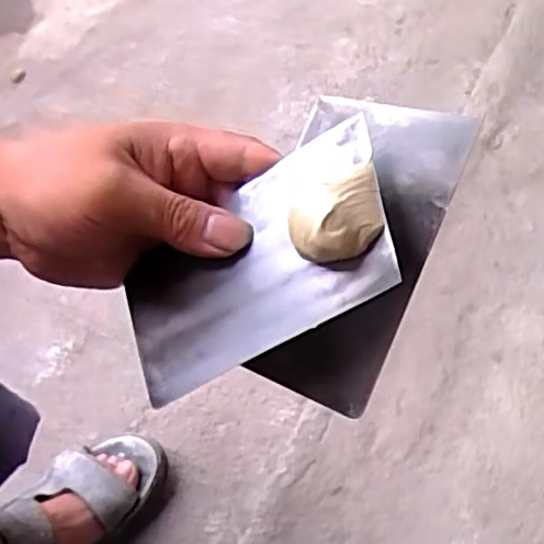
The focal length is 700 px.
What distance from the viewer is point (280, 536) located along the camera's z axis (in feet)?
2.171

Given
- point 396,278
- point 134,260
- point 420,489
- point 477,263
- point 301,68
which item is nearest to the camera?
point 396,278

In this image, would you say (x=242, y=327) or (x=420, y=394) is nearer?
(x=242, y=327)

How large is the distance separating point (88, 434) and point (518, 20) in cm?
85.0

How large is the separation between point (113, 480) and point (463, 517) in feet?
1.127

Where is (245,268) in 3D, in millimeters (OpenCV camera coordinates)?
(-11, -1, 311)

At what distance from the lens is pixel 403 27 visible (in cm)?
118.7

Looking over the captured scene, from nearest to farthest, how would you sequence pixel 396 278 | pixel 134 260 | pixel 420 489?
1. pixel 396 278
2. pixel 134 260
3. pixel 420 489

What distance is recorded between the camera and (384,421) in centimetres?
71.9

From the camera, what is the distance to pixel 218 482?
716mm

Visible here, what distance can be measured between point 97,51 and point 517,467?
1.075 m

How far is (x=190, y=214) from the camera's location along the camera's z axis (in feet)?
1.014

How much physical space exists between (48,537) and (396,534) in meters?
0.323

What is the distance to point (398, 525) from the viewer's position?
674mm

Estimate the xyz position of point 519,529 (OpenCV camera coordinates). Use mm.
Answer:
(238, 247, 649)

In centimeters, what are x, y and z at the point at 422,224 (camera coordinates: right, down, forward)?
(6.6, -2.1, 30.4)

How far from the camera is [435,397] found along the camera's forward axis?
0.741m

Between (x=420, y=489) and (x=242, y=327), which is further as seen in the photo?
(x=420, y=489)

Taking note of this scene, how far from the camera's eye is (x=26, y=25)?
154.7 cm

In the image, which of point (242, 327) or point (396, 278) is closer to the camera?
point (396, 278)

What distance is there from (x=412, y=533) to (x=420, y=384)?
15.6 centimetres

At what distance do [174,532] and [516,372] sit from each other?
39.7 centimetres

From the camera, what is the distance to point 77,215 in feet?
0.964
